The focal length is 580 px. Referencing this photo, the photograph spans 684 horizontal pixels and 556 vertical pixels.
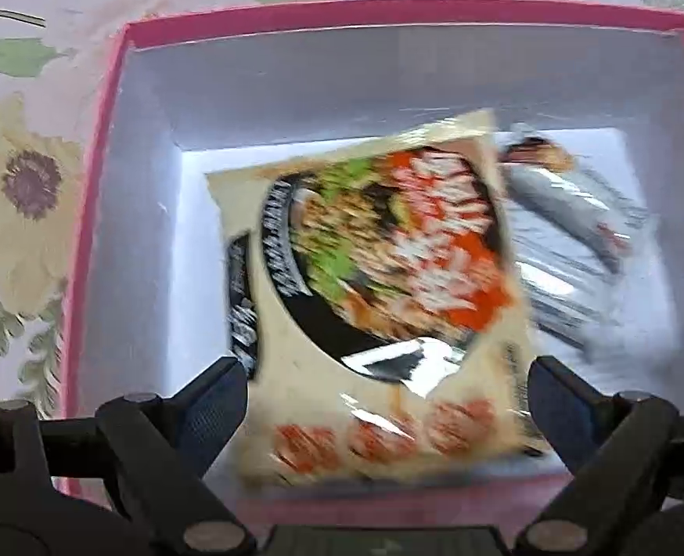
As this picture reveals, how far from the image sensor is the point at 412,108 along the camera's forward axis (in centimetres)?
30.9

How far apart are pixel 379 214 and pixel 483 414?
0.318ft

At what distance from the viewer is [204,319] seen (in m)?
0.297

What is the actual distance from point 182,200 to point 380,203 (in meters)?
0.124

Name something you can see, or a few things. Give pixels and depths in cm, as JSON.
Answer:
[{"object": "beige noodle packet", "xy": [375, 296], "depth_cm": 24.3}, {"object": "pink-rimmed box", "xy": [414, 10], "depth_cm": 24.5}]

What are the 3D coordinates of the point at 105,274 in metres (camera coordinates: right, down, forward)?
(-0.092, 0.000, 0.216)

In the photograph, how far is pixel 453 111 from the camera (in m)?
0.313

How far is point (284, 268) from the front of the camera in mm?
253

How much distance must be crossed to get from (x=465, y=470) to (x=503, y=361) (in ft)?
0.154

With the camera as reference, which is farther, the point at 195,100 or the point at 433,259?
the point at 195,100

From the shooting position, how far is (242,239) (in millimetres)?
262

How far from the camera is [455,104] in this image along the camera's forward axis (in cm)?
30.7

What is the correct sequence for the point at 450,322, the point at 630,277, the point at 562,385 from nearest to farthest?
the point at 562,385
the point at 450,322
the point at 630,277

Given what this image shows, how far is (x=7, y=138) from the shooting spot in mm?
339

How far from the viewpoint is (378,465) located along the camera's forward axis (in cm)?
22.4

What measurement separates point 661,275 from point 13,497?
1.088 ft

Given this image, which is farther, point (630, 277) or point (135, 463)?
point (630, 277)

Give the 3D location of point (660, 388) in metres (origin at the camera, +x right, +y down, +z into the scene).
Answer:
(0.171, 0.063, 0.281)
